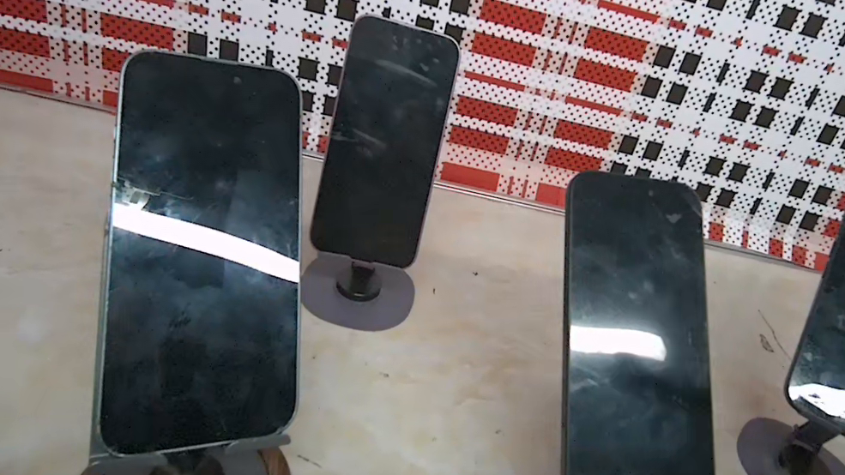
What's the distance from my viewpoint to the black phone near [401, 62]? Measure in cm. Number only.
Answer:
36.7
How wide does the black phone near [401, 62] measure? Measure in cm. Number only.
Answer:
7.0
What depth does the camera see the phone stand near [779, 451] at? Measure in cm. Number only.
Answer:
39.8
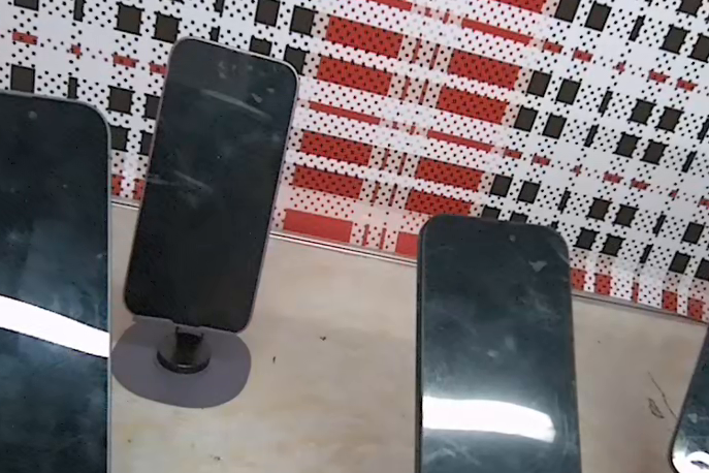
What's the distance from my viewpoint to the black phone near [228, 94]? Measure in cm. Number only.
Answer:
37.9
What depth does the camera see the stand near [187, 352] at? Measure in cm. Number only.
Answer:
43.5
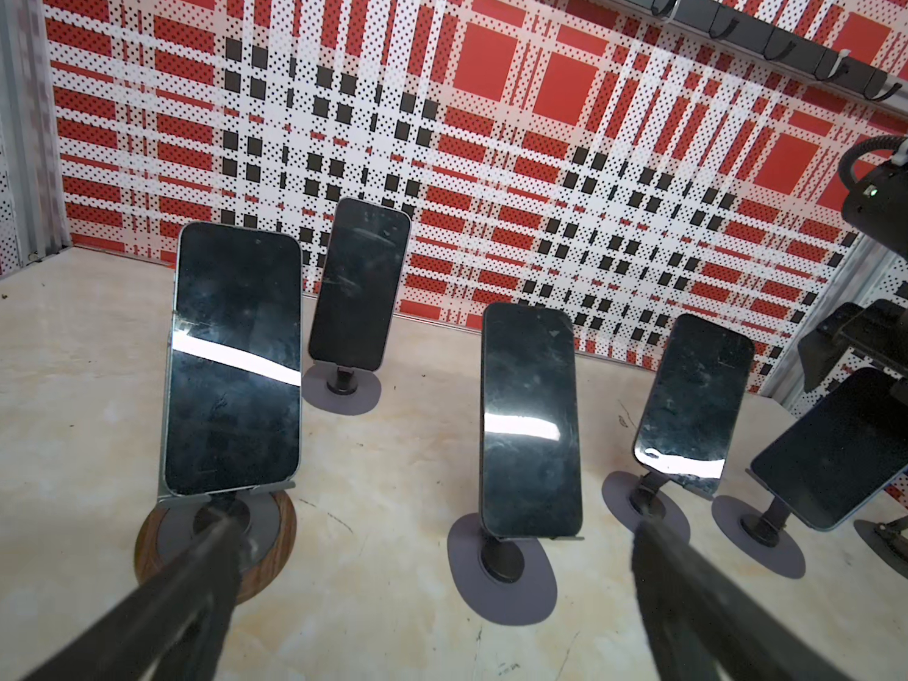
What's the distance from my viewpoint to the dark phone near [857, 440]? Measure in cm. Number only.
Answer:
36.9
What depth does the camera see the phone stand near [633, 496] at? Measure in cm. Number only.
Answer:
40.7
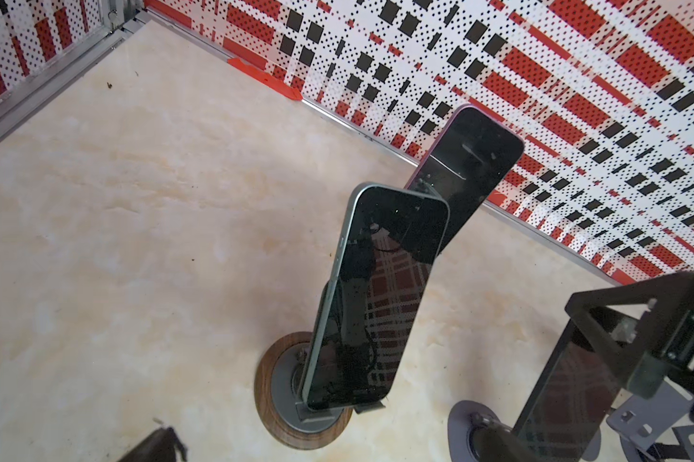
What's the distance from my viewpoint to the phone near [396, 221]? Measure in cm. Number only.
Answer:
18.8
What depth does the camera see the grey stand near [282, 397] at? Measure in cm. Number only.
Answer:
27.0
